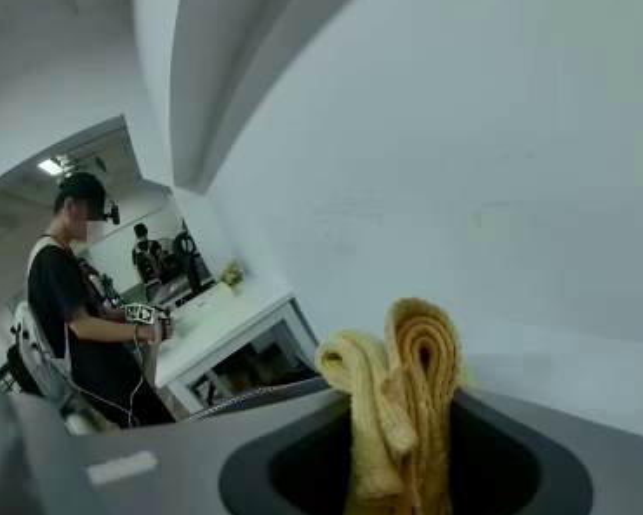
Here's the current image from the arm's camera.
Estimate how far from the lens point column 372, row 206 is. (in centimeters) 42.0 centimeters
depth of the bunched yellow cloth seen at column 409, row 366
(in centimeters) 8.4 centimeters
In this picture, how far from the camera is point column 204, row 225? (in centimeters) 198.5 centimeters
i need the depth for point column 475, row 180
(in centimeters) 24.6 centimeters
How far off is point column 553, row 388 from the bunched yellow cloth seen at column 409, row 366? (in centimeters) 36.0 centimeters
